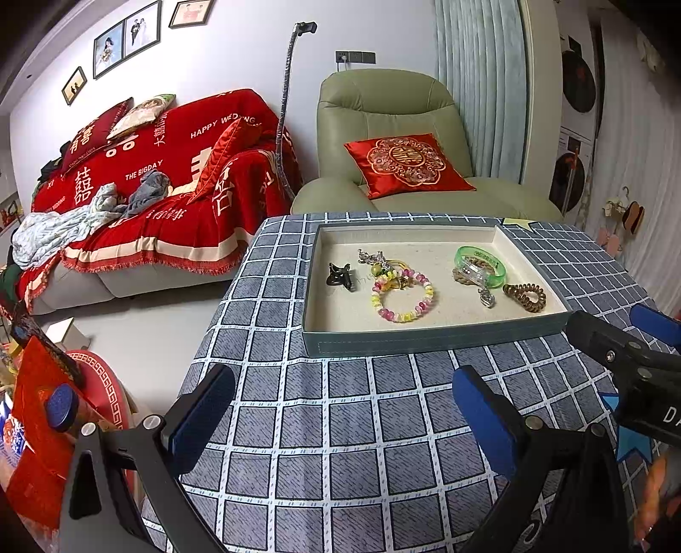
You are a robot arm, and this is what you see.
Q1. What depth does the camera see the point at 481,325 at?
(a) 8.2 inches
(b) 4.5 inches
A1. a

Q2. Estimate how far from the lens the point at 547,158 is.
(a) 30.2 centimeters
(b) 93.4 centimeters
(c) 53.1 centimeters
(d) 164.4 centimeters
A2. b

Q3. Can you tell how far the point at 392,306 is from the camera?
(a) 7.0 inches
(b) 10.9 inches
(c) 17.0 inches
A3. b

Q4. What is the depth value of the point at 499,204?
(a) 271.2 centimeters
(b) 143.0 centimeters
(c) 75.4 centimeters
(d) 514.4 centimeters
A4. c

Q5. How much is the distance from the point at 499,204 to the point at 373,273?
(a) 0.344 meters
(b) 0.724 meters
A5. b

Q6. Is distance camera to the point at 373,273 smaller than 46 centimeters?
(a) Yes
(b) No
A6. a

